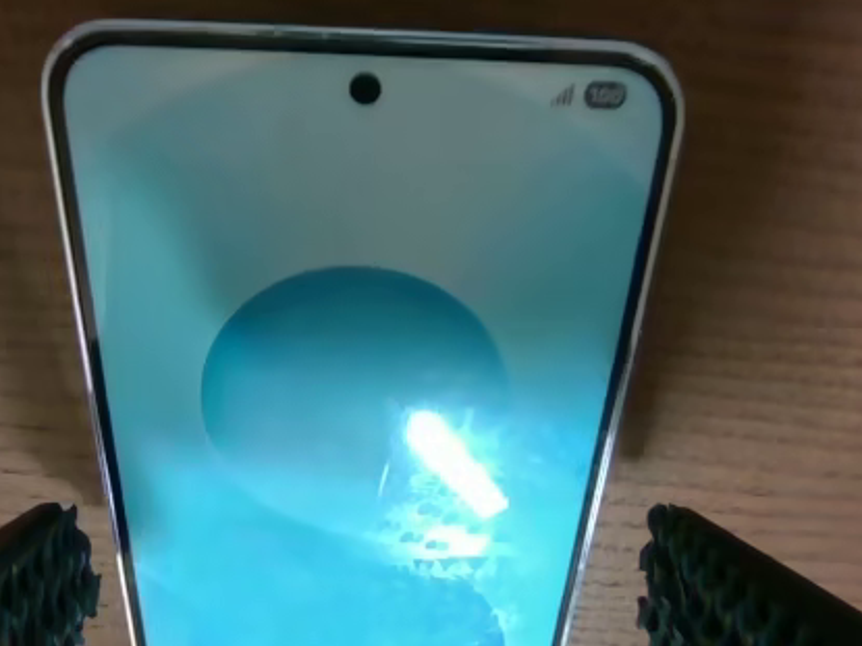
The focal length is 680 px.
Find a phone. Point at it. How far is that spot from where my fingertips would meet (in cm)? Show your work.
Where the fingertips would meet: pixel (372, 544), depth ≈ 9.5 cm
Phone: pixel (362, 200), depth ≈ 8.0 cm
Forward = object depth - fingertip depth = 8.0 - 9.5 = -1.5 cm
Right of the fingertips ≈ -0.1 cm
Down from the fingertips ≈ -4.6 cm
Straight-line distance = sqrt(forward^2 + right^2 + down^2) = sqrt((-1.5)^2 + (-0.1)^2 + (-4.6)^2) = 4.8 cm
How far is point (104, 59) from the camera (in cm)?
7.3
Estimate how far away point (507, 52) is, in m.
0.076
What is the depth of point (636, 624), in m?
0.120
